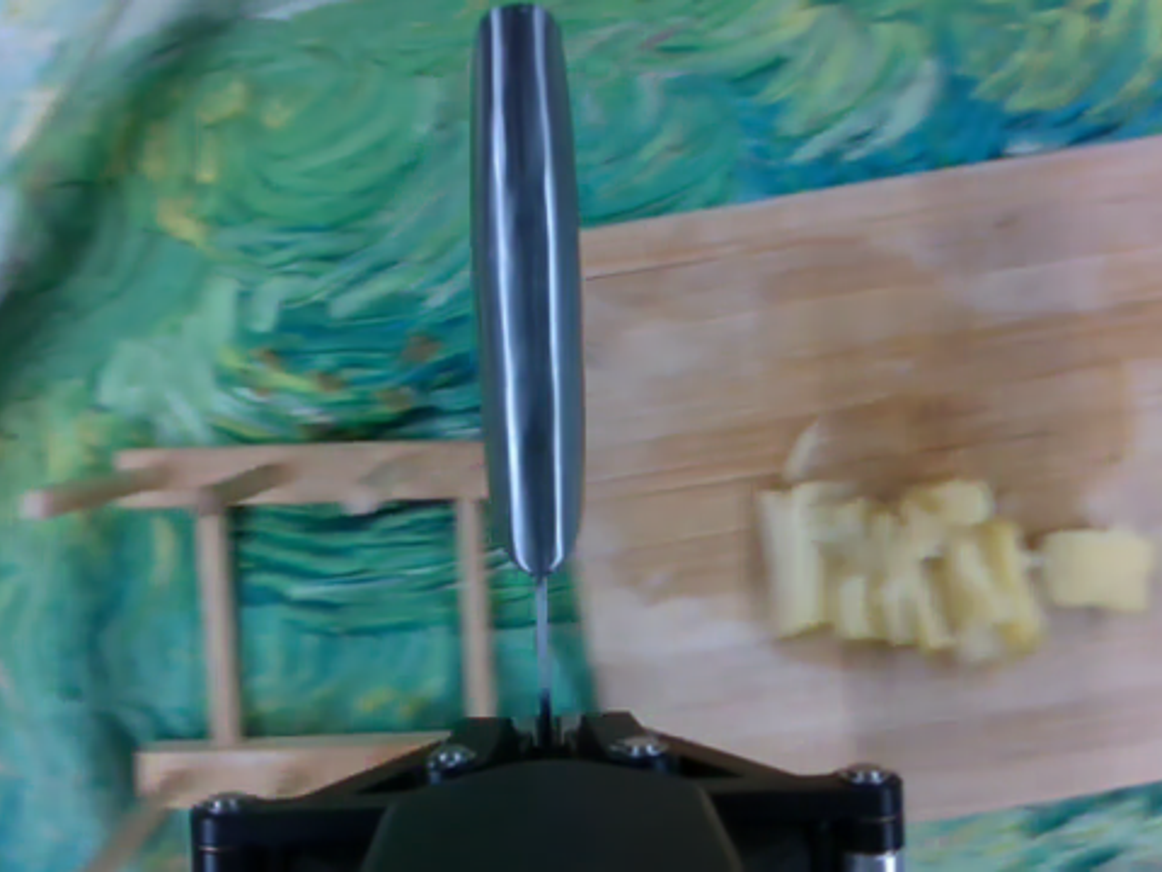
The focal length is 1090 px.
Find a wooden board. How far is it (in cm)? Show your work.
Location: (1034, 323)
Opposite edges: (925, 174), (1016, 802)
Span in pixels = sqrt((1016 - 925)**2 + (802 - 174)**2) = 635 px
Real span ~ 22.5 cm
Depth = focal length * real span / span in pixels = 1090 * 22.5 / 635 = 38.6 cm
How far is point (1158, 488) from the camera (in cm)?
38.7
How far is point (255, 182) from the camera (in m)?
0.388
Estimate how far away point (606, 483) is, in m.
0.383
